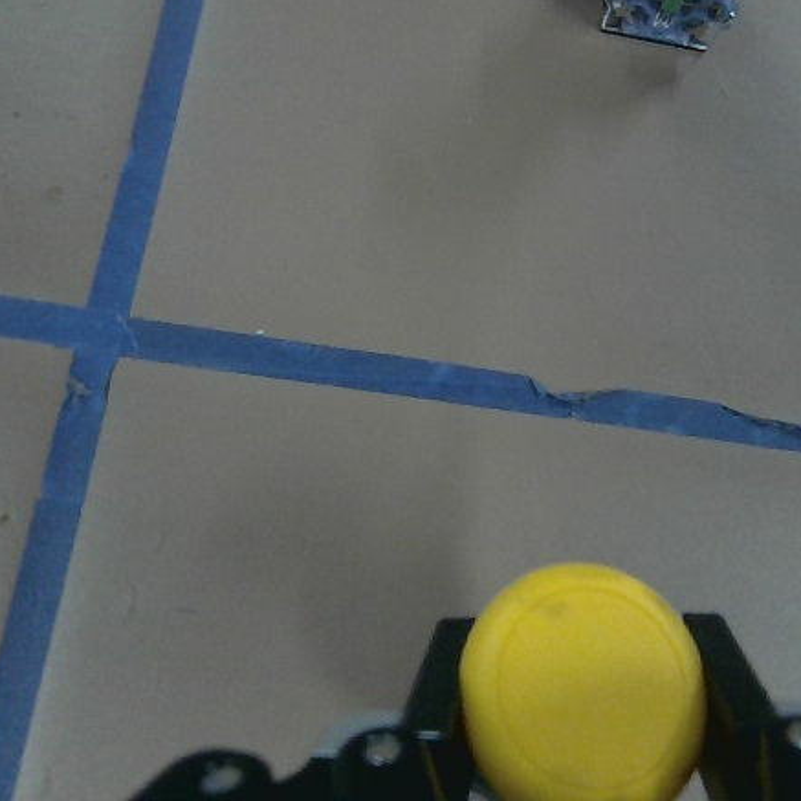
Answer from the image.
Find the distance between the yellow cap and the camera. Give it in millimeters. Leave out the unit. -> 138
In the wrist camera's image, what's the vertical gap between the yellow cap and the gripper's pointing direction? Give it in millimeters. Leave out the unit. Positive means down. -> -11
